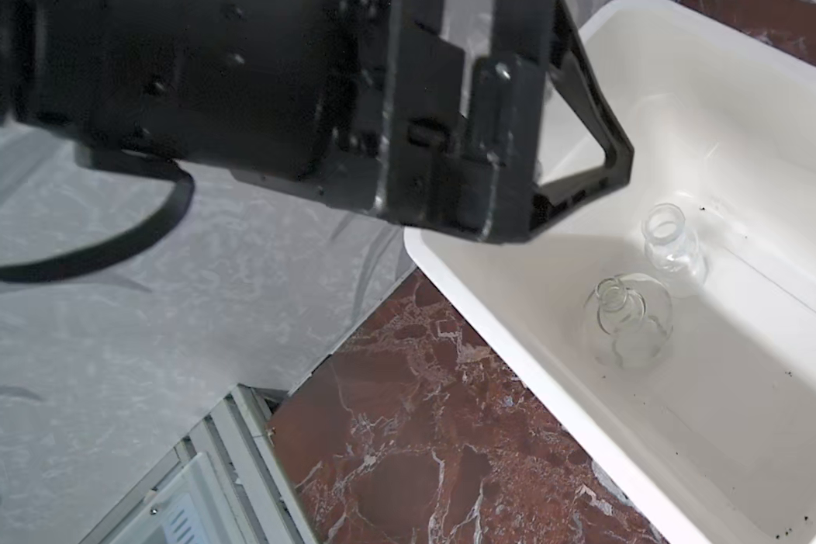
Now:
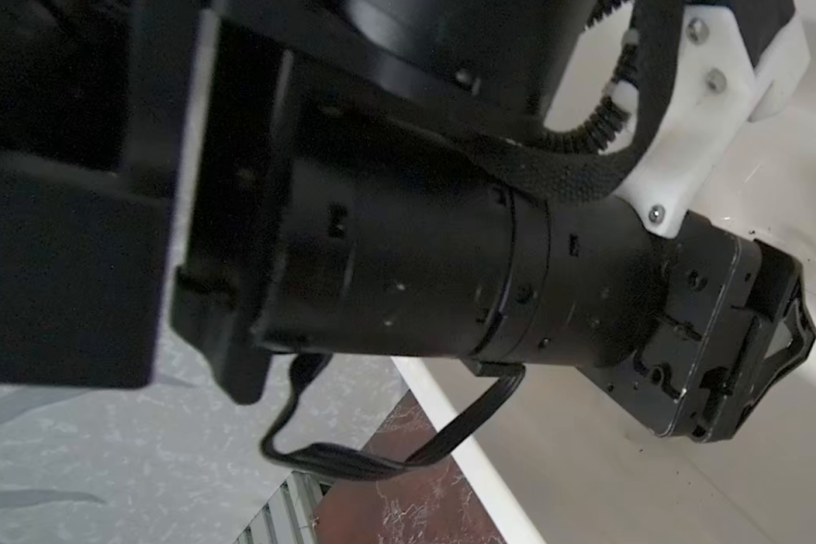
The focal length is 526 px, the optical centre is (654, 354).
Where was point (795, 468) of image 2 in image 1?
[727, 394]
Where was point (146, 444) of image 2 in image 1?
[94, 344]
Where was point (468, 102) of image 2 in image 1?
moved
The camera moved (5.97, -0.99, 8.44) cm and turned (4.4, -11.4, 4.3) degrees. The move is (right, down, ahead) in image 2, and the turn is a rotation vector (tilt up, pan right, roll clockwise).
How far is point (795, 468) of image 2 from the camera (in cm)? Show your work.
In image 1: (727, 394)
Lens distortion: small
With the camera's turn undone = (727, 394) rotated by (-4.4, 11.4, -4.3) degrees = (844, 428)
Shift in x = 844 - 795 = 49 px
Pixels from centre = 844 - 654 = 190 px
Depth = (focal length * move right - pixels from centre * move ahead) / shift = (526 * 5.97 - 190 * 8.44) / 49 = (3140.22 - 1603.6) / 49 = 1536.62 / 49 = 31.4 cm
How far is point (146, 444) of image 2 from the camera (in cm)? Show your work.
In image 1: (94, 344)
Lens distortion: small
With the camera's turn undone = (94, 344) rotated by (-4.4, 11.4, -4.3) degrees = (281, 415)
Shift in x = 281 - 146 = 135 px
Pixels from centre = 281 - 654 = -373 px
Depth = (focal length * move right - pixels from centre * move ahead) / shift = (526 * 5.97 - (-373) * 8.44) / 135 = (3140.22 - (-3148.12)) / 135 = 6288.34 / 135 = 46.6 cm
